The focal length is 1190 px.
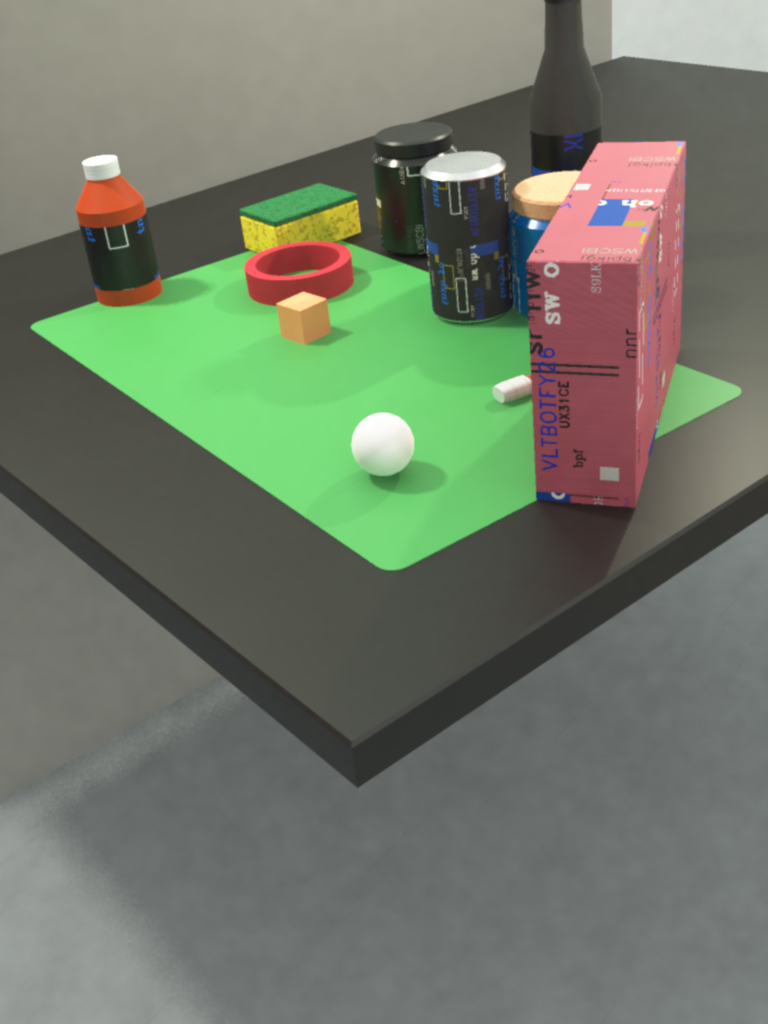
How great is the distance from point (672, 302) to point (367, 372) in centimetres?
23.1

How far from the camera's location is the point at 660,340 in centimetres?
74.7

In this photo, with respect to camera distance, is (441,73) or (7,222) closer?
(7,222)

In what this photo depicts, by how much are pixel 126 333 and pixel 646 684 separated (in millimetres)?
889

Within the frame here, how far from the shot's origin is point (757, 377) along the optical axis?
823 millimetres

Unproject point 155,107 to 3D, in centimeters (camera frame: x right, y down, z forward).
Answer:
(-25.4, -45.0, 131.8)

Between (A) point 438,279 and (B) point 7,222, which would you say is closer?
(A) point 438,279

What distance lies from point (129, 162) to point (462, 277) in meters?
0.56

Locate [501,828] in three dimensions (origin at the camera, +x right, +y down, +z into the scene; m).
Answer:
(0.138, 0.371, 1.391)

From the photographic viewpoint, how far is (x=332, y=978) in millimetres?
1240

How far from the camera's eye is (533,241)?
2.948 ft

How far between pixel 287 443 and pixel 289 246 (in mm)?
337

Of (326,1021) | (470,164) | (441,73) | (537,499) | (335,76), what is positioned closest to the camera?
(537,499)

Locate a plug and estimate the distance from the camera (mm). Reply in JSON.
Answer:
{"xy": [513, 389], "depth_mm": 822}

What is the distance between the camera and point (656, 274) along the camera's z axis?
27.49 inches

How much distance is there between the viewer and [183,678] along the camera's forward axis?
1.64 meters

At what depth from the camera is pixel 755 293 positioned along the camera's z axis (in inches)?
37.22

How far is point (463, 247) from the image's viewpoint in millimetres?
912

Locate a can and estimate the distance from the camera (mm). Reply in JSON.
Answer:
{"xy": [468, 236], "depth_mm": 907}
